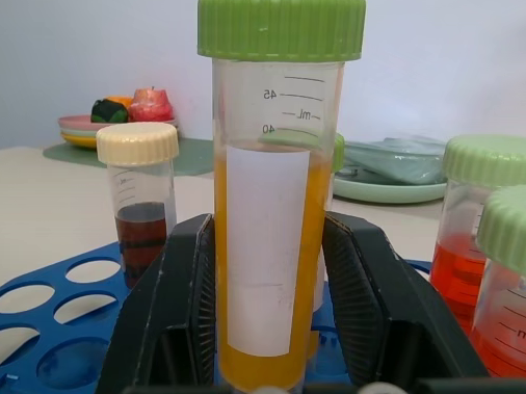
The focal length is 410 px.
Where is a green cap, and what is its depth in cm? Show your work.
Pixel: (312, 25)
Opposite edges: (199, 24), (363, 24)
Size in pixels = 363 - 199 = 164 px
Physical size: about 3.1 cm
Depth = focal length * physical size / size in pixels = 410 * 3.1 / 164 = 7.8 cm
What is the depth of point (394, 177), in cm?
41.4
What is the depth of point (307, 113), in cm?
8.3
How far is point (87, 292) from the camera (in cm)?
18.9
